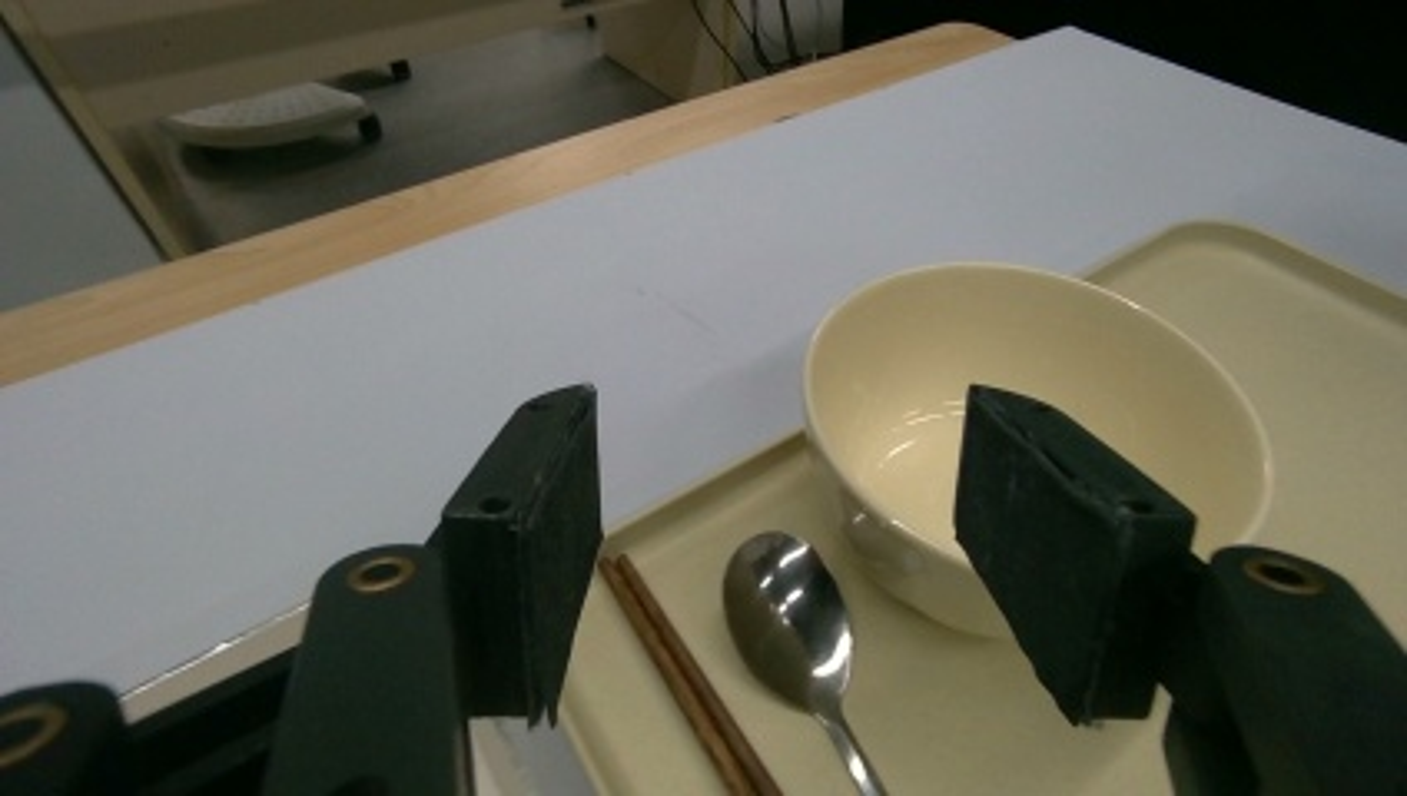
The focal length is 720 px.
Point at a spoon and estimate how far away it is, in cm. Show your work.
Location: (784, 605)
Edges: (762, 678), (852, 656)
Apparent span = √((852 - 762)² + (678 - 656)²) = 93 px
Real span ≈ 2.6 cm
Depth = focal length · real span / apparent span = 720 · 2.6 / 93 = 20.1 cm
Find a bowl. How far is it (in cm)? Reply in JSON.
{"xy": [944, 326], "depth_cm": 24.5}
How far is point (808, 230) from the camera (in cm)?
36.7
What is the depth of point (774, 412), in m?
0.282
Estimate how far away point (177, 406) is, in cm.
28.6
